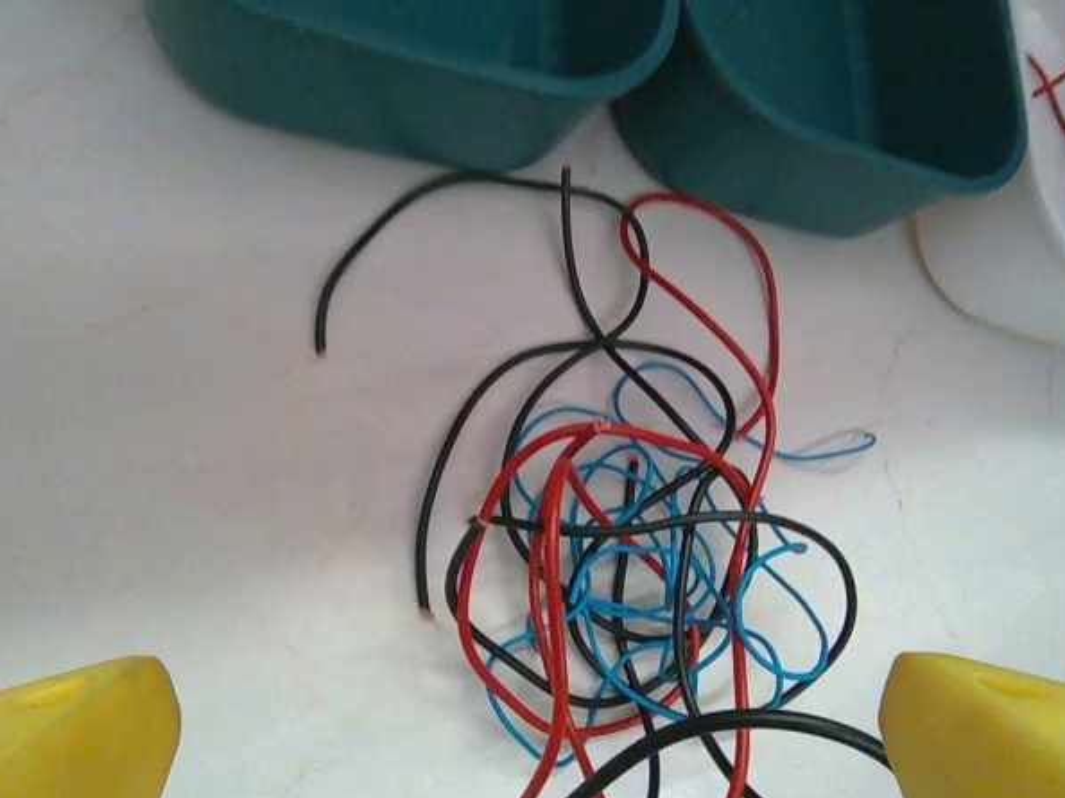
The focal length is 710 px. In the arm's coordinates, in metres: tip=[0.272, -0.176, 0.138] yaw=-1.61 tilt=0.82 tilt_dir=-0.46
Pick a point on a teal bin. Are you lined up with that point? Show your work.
Teal bin: at (768, 142)
Where the gripper would land if lowered vertically: (357, 663)
Error right in the picture ≈ 0.116 m
Error up in the picture ≈ 0.164 m
Picture right, in the arm's axes = (cos(yaw), sin(yaw)) = (cos(-1.61), sin(-1.61)) = (-0.039, -0.999)
Picture up, in the arm's axes = (-sin(yaw), cos(yaw)) = (0.999, -0.039)
Move = error right × picture right + error up × picture up = 0.116 × (-0.039, -0.999) + 0.164 × (0.999, -0.039) = (0.159, -0.122) m
Goal = tip + move = (0.272, -0.176) + (0.159, -0.122) = (0.431, -0.298) m
Distance to move = √(0.159² + (-0.122)²) = 0.200 m
Lined up (within 0.02 m)? 0.200 ≥ 0.02, so no
